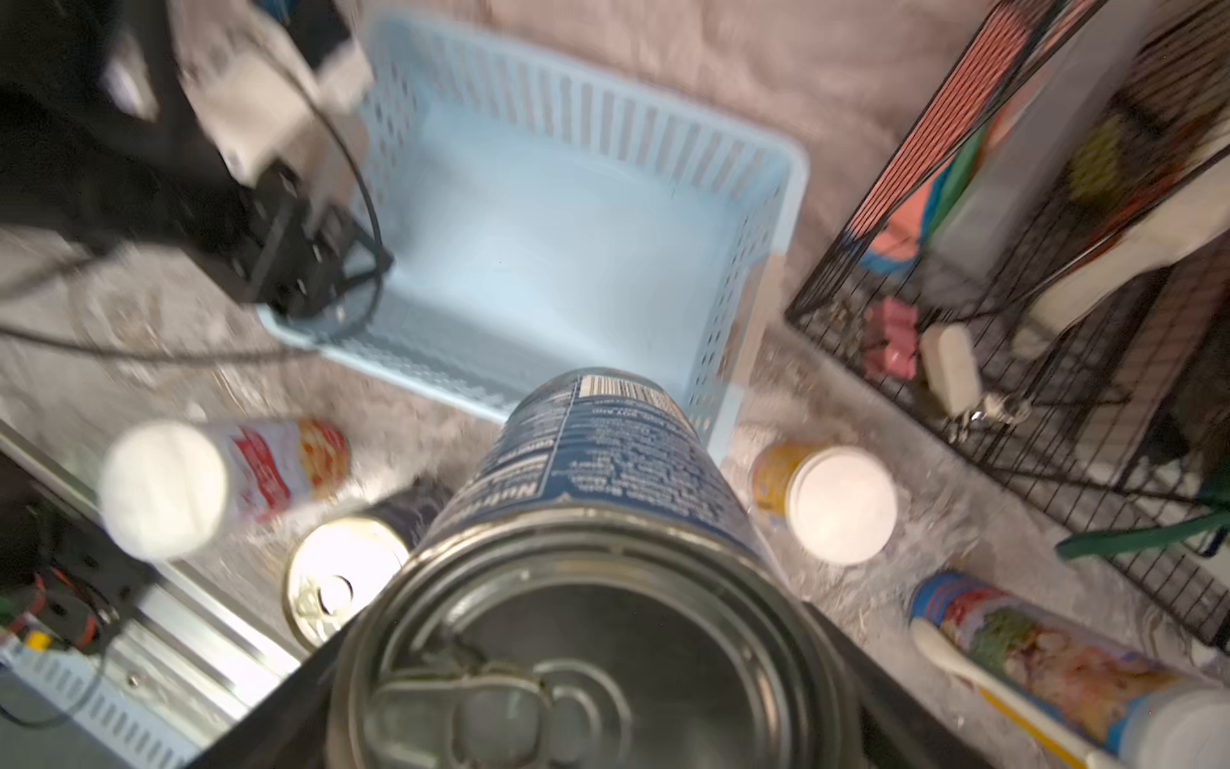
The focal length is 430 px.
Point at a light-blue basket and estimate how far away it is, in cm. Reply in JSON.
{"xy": [587, 212], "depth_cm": 35.1}
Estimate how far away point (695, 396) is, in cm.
33.1
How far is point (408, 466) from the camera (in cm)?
34.1
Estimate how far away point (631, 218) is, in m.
0.35
